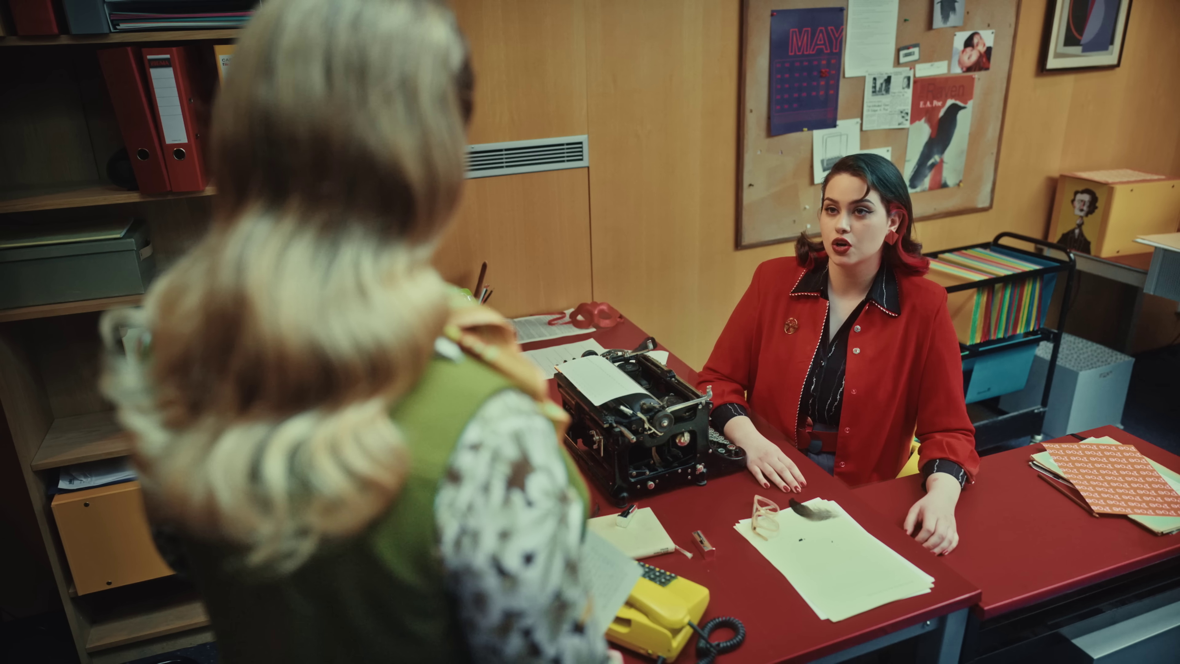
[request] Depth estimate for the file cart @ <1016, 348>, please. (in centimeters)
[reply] about 235.2 cm
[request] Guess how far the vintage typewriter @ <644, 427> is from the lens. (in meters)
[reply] about 1.334 m
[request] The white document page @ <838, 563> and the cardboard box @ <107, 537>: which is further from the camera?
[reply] the cardboard box
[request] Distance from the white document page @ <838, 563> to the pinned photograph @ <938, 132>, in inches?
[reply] about 67.9 in
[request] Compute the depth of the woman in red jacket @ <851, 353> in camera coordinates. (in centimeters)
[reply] about 163.1 cm
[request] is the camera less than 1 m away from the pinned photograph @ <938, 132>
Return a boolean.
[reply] false
